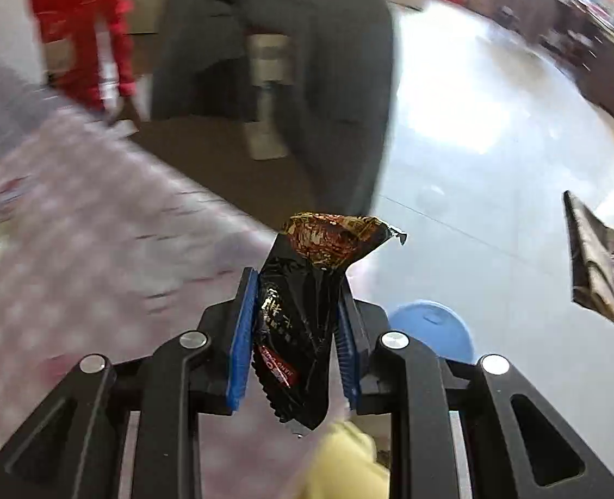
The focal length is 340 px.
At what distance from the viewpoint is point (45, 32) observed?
567 mm

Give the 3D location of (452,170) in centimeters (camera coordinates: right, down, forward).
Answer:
(62.2, -31.8, 131.1)

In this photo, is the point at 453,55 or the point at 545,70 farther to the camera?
the point at 545,70

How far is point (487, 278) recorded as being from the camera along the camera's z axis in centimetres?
104.6

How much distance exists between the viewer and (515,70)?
204.4cm

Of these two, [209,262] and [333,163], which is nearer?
[209,262]

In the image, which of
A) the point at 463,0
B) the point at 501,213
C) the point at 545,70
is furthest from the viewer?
the point at 463,0

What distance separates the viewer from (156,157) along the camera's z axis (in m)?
0.626

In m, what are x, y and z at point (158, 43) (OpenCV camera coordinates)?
(-0.332, -0.447, 0.590)

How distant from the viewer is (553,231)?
3.906 ft

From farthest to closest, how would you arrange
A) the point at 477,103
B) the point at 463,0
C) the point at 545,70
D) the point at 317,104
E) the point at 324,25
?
the point at 463,0 > the point at 545,70 > the point at 477,103 > the point at 317,104 > the point at 324,25

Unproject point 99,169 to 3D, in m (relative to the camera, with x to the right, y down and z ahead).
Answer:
(-0.157, -0.055, 0.215)

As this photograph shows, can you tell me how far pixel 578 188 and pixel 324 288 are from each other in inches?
76.99

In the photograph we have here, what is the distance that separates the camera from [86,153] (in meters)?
0.222

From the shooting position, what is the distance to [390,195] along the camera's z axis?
119.8cm

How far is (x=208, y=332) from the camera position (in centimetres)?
8.3

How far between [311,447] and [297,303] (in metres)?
0.089

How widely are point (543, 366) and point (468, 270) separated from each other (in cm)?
45.0

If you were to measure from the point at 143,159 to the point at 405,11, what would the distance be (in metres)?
3.183

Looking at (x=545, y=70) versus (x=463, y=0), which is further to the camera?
(x=463, y=0)

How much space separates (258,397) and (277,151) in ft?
1.922

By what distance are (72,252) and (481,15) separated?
13.939ft

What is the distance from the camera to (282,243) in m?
0.123
